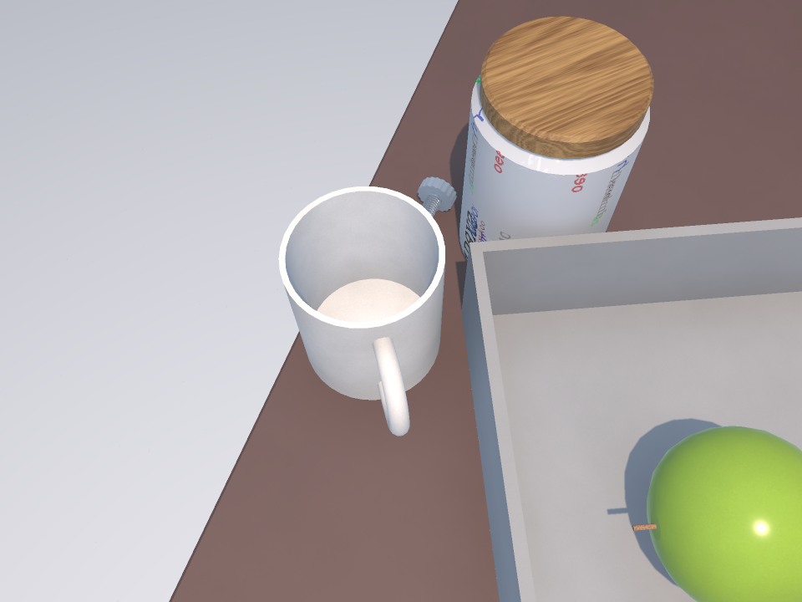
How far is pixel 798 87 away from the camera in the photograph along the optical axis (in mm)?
505

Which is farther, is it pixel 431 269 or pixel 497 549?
pixel 431 269

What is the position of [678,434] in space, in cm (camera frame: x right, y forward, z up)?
(15.0, 38.6, -7.2)

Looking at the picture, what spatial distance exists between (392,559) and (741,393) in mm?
211

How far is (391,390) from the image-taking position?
0.324 m

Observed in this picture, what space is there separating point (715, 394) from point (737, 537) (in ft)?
0.404

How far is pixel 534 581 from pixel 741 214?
26.6cm

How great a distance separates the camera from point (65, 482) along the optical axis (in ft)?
3.326

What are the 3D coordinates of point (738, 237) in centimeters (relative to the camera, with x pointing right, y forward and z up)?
(17.2, 36.5, 3.2)

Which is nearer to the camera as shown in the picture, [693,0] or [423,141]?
[423,141]

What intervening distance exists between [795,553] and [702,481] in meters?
0.042

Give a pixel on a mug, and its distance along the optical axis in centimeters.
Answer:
(363, 281), 43.4 centimeters

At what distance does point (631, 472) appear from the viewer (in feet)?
1.236

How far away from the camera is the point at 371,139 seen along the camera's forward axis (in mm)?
1297

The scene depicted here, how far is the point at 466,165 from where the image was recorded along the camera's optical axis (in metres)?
0.382

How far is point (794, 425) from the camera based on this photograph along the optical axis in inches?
15.23

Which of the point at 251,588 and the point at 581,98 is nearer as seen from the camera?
the point at 581,98

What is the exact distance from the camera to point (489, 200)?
36.6cm
